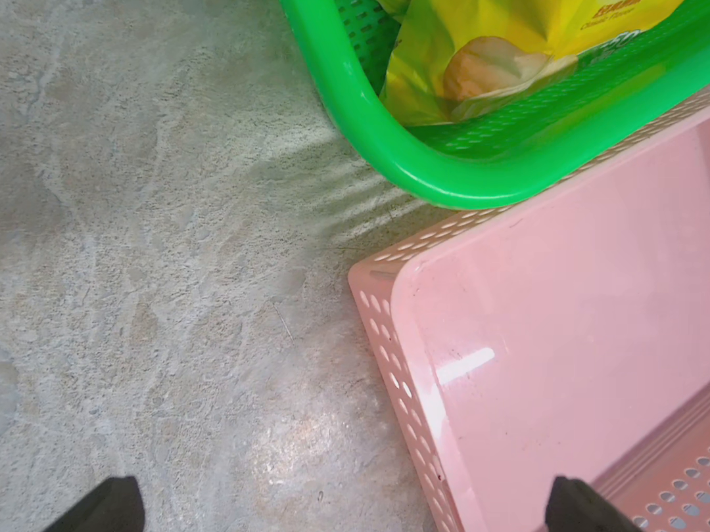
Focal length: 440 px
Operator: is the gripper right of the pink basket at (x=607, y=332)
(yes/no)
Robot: no
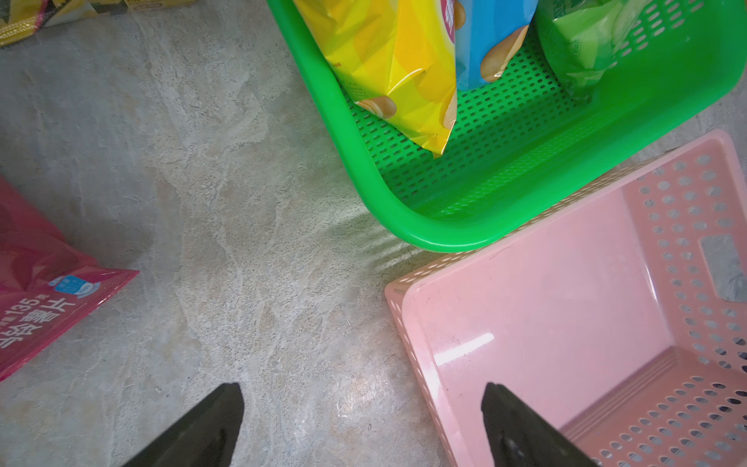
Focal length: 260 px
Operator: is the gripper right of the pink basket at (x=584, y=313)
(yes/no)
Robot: no
